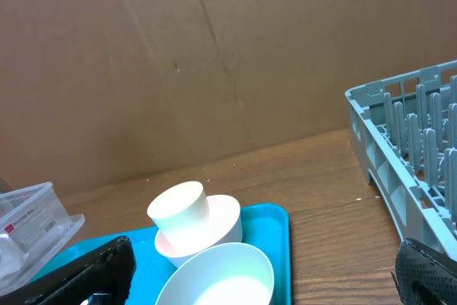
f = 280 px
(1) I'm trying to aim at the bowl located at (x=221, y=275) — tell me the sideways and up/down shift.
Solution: 5.0 cm to the left; 18.8 cm down
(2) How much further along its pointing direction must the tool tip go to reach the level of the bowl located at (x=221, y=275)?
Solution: 15.4 cm
